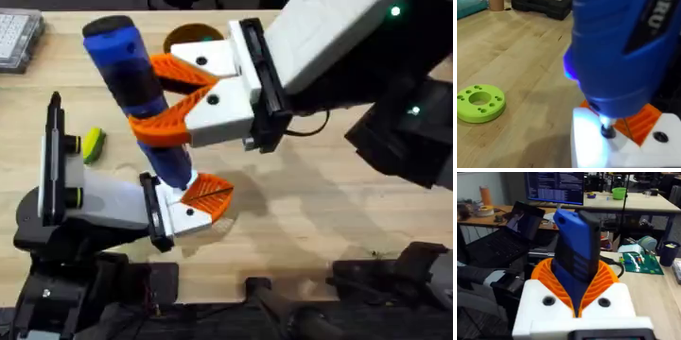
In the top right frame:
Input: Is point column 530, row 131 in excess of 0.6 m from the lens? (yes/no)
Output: No.
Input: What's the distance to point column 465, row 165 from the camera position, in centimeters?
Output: 27.3 cm.
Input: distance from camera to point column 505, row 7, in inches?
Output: 32.0 in.
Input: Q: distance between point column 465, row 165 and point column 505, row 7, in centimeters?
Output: 69.6 cm.
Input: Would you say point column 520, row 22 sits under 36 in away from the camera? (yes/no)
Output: Yes.
